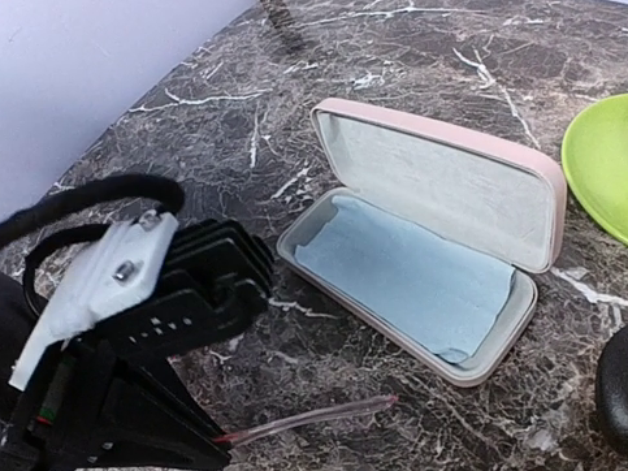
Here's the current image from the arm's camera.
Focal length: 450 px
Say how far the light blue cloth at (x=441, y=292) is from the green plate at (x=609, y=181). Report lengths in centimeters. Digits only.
13.5
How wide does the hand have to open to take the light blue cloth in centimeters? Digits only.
5.7
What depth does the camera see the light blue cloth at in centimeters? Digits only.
23.7
